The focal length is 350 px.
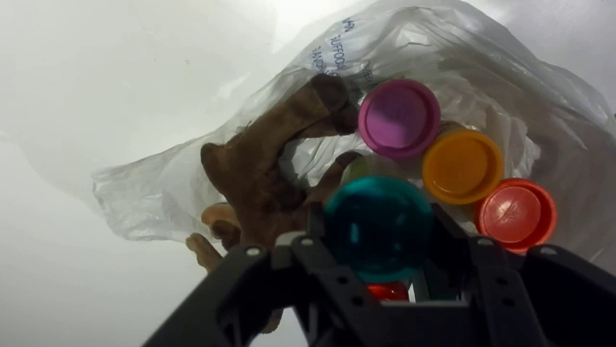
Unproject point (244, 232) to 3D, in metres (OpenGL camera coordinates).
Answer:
(-0.051, -0.044, -0.274)

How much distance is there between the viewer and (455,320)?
9.0 cm

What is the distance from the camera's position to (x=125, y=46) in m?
0.28

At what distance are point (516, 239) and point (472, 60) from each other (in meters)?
0.13

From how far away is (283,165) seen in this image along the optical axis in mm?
292

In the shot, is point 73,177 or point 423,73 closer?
point 423,73

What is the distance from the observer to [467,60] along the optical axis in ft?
0.73

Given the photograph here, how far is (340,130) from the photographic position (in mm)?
262

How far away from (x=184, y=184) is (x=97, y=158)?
0.335ft

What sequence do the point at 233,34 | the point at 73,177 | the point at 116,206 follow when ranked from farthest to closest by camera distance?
the point at 73,177
the point at 116,206
the point at 233,34

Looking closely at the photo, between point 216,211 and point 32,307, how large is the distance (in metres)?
0.32

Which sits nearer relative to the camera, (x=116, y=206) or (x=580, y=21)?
(x=580, y=21)

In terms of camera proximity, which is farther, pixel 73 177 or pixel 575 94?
pixel 73 177

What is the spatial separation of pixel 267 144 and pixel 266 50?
0.265 feet

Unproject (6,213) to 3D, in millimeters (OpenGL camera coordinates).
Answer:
(-325, -41, -379)

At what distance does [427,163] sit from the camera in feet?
0.76

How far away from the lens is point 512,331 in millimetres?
75

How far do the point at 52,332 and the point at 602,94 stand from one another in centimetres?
63.3

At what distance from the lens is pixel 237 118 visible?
0.829ft

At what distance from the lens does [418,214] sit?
6.00 inches

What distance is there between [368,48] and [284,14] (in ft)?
0.28

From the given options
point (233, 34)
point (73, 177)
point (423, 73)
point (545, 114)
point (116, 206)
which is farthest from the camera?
point (73, 177)

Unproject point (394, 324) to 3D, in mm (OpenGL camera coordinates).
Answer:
(19, -34, -80)
